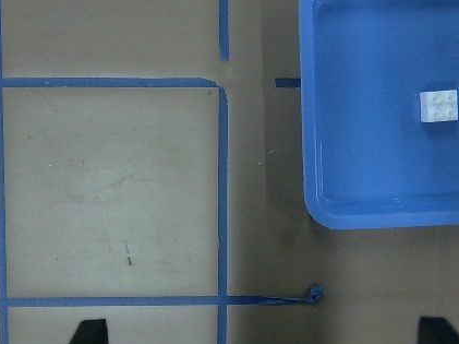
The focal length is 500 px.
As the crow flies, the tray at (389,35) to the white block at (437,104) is 4in.
